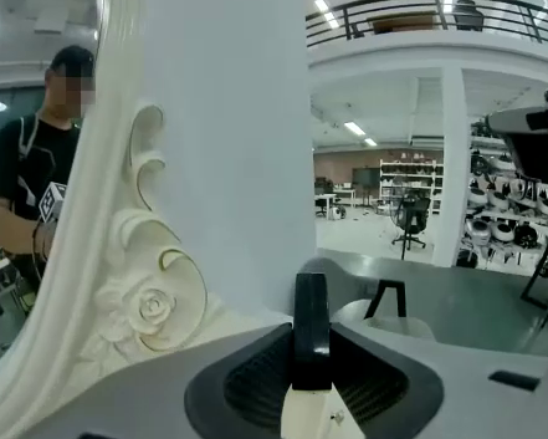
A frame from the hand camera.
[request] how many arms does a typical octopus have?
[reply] Eight arms
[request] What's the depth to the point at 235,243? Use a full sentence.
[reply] In this image, the depth of the point at 235,243 is roughly 376 millimetres.
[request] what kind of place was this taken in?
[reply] It's a large indoor workspace with white pillars, shelving and an upper level with a railing.
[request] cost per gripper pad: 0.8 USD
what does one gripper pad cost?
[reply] One gripper pad costs 0.8 USD.
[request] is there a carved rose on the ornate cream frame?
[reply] Yes, there's a carved rose on the lower part of the frame.
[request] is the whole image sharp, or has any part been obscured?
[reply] Most of it is reasonably clear, but the person's face has been pixelated.
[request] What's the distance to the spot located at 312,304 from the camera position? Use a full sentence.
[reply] The spot located at 312,304 sits 98 millimetres from the camera.
